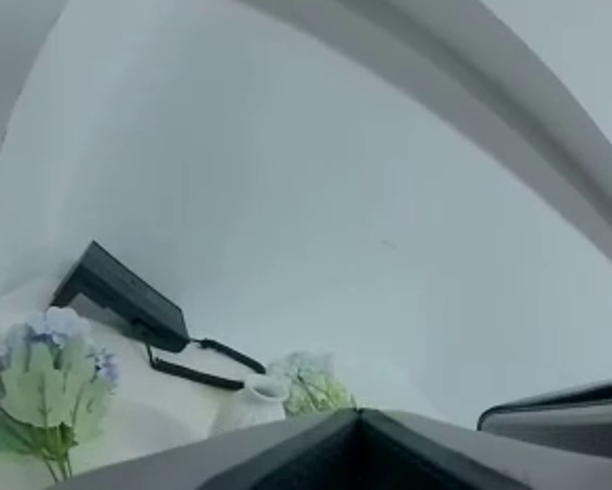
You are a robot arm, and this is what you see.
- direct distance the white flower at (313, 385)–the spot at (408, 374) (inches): 16.2
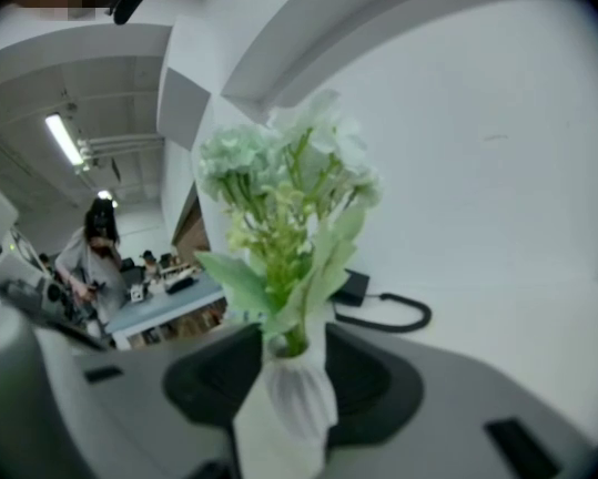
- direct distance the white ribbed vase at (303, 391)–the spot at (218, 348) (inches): 3.3
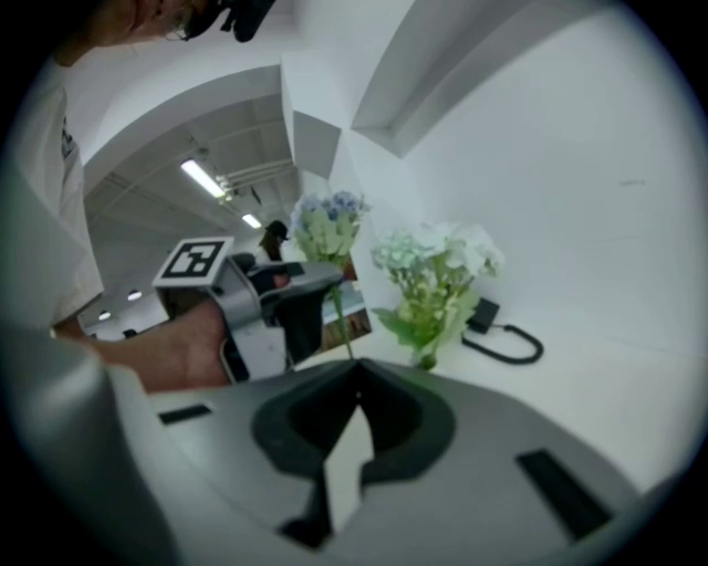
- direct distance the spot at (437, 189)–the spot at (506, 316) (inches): 16.5
